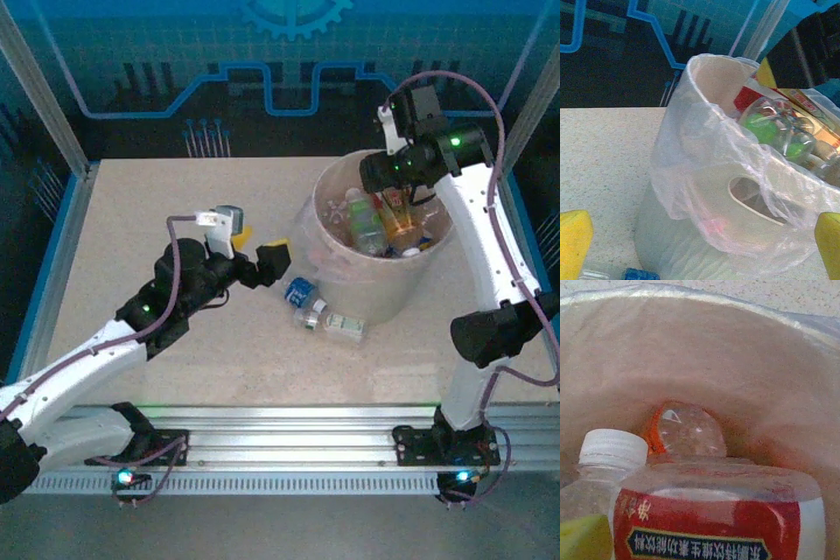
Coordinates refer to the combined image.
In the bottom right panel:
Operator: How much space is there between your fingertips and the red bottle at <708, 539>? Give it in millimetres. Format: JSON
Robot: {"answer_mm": 7}
